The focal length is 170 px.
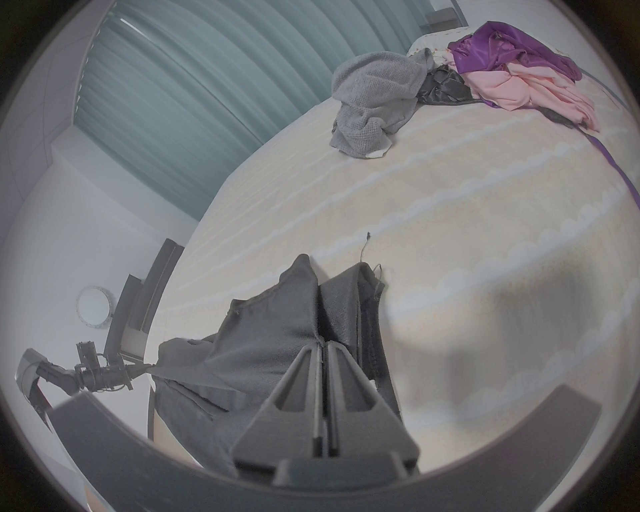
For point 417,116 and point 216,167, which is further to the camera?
point 216,167

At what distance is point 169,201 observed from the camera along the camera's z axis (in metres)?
1.913

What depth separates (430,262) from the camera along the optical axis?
0.388ft

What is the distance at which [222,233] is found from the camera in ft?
1.508

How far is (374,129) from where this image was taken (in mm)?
187

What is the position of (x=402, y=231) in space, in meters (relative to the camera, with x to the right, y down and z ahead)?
(0.074, -0.022, 0.145)

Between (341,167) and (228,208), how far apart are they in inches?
19.27

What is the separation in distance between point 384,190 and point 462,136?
130 mm

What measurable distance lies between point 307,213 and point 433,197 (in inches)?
6.33

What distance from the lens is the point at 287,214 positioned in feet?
0.903

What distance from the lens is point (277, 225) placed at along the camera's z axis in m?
0.277

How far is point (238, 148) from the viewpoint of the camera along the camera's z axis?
133.5cm

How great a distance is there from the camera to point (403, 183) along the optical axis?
16.8cm

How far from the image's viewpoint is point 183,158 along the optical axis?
4.572 feet

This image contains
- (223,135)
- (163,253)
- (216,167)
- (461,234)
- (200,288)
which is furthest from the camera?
(163,253)

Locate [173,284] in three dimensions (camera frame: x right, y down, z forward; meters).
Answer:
(-0.653, 0.127, 0.624)

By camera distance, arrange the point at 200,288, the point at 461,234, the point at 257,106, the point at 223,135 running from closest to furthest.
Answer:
the point at 461,234
the point at 200,288
the point at 257,106
the point at 223,135

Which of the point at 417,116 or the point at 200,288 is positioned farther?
the point at 200,288

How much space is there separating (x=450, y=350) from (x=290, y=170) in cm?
42.4

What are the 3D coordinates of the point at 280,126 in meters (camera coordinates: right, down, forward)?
(-0.319, -1.043, 1.175)

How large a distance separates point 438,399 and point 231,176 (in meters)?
1.462

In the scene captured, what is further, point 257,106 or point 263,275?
point 257,106

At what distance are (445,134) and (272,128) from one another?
1463mm
